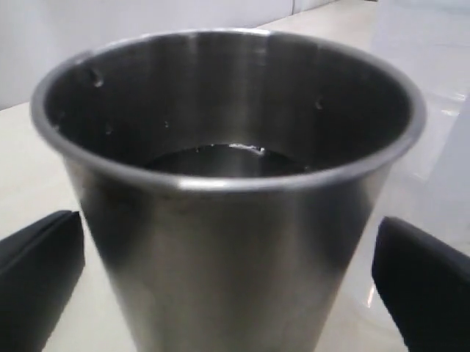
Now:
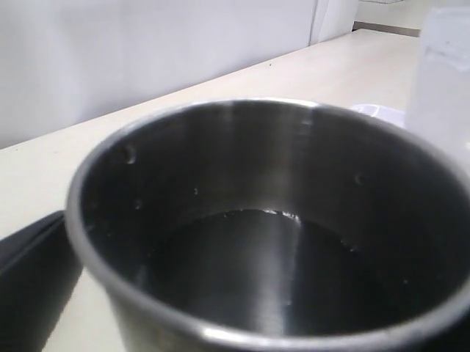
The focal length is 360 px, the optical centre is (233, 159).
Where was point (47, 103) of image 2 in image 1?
[24, 69]
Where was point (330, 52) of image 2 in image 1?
[313, 20]
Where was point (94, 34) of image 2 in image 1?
out of view
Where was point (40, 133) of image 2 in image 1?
[18, 101]
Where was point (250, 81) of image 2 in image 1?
hidden
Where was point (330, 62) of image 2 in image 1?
[313, 30]
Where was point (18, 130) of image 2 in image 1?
out of view
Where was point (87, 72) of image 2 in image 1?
[64, 38]
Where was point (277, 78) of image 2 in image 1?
hidden
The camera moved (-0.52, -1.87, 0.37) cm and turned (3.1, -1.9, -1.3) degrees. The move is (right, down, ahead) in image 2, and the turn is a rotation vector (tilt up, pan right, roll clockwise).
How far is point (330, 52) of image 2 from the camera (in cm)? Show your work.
Same point in image 1: (313, 20)
Lens distortion: small
Without the rotation = (313, 20) rotated by (-3.1, 1.9, 1.3) degrees = (327, 43)
Disparity in y = 43 - 52 = -9 px, too small to triangulate
Depth by eye: about 72.7 cm
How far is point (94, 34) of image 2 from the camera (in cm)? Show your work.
Same point in image 1: out of view, so can't triangulate
Depth by eye: about 41.7 cm
